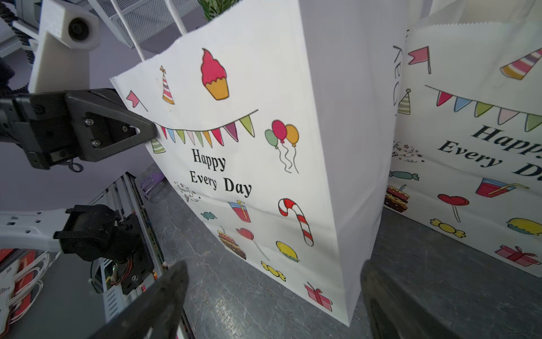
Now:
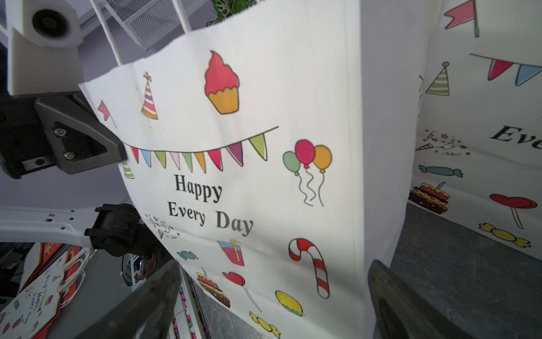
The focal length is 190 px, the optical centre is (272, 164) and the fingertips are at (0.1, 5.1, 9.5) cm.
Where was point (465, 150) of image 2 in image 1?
[421, 158]
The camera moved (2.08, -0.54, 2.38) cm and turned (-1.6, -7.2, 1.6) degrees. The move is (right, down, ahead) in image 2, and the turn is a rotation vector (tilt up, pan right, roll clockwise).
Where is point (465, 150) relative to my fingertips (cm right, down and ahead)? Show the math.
Match in image 1: (421, 158)
Lens distortion: small
With the camera's turn undone = (421, 158) rotated by (1.6, 7.2, -1.6) degrees = (464, 147)
Disparity in y = 147 - 150 = -3 px, too small to triangulate
Depth: about 18.2 cm
Right of the camera = (x - centre x) * depth / focal length = (465 - 272) * 18.2 / 190 = 18.5 cm
Down from the camera = (y - centre y) * depth / focal length = (150 - 164) * 18.2 / 190 = -1.3 cm
From the fingertips = (right, down, depth) - fingertips = (18.5, -1.3, 18.2) - (0.1, 5.1, 9.5) = (18.4, -6.4, 8.7) cm
Between the fingers? no
